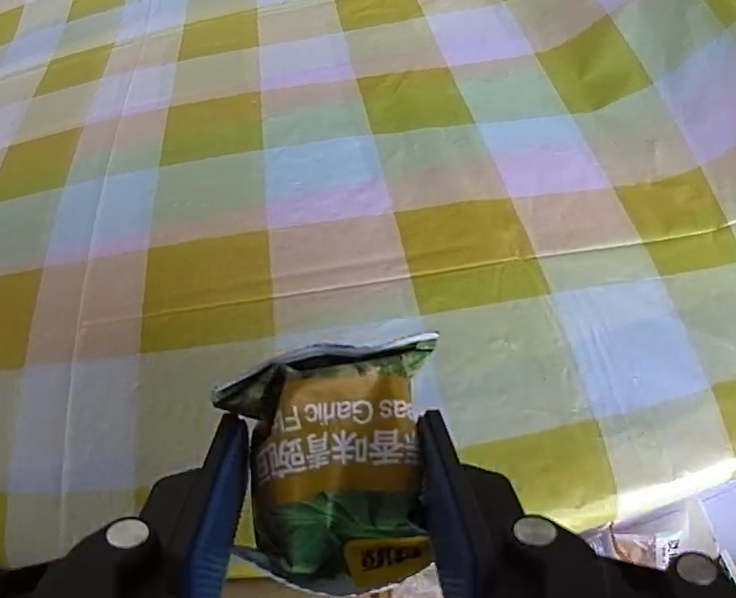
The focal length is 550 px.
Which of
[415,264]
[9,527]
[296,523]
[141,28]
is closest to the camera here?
[296,523]

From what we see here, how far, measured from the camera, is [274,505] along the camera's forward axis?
9.9 cm

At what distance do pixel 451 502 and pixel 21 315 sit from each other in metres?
0.22

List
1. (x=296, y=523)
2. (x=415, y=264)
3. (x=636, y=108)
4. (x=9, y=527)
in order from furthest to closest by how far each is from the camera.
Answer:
(x=636, y=108)
(x=415, y=264)
(x=9, y=527)
(x=296, y=523)

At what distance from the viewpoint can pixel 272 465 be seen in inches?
4.05

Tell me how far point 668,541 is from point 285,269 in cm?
25.7

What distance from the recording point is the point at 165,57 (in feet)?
1.10

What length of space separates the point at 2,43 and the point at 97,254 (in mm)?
317

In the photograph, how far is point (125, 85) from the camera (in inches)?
12.50

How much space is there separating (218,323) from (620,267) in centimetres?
17.4

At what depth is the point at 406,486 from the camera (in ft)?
0.34

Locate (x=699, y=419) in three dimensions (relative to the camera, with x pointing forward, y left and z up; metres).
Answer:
(0.186, -0.131, -0.047)

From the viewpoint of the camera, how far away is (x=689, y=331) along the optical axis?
208 millimetres

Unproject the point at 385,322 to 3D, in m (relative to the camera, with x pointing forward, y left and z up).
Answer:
(0.214, -0.007, -0.009)

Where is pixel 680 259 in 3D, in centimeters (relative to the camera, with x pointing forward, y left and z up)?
(22.9, -14.7, 1.8)

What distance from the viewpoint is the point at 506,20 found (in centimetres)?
32.4

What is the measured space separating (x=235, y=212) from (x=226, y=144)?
0.170 feet

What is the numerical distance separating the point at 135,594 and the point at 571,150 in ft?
0.90

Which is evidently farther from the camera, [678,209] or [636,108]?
[636,108]

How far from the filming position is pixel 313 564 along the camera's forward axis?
0.10 m

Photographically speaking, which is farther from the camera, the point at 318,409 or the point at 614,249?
the point at 614,249

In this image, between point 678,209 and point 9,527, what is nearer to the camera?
point 9,527

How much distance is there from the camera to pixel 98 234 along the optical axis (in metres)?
0.24
